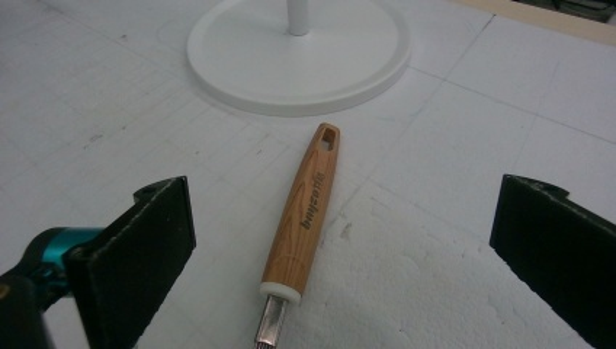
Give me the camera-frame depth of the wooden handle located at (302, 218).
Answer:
around 0.165 m
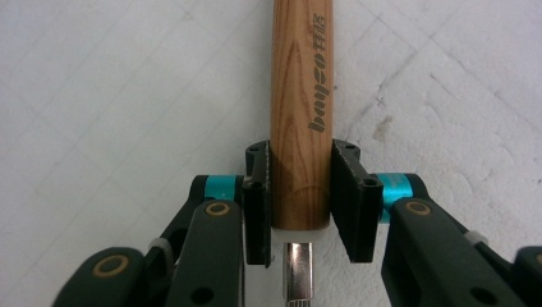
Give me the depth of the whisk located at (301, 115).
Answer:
around 0.083 m
